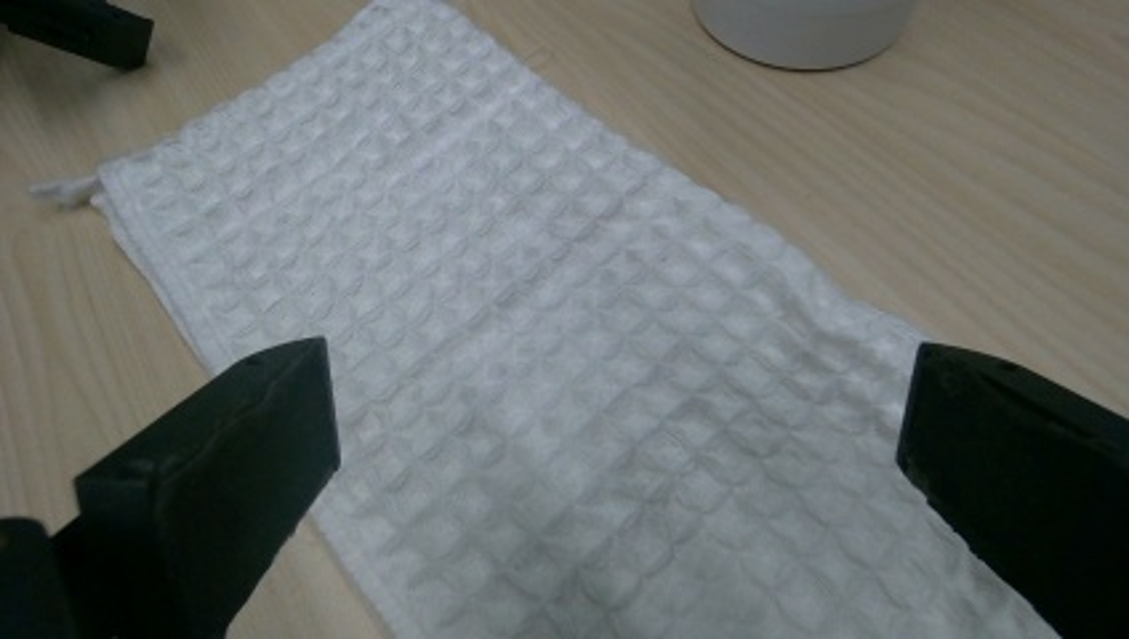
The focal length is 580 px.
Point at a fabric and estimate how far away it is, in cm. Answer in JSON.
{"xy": [621, 387], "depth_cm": 16.4}
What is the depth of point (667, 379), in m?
0.16
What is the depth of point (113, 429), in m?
0.16
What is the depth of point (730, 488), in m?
0.15
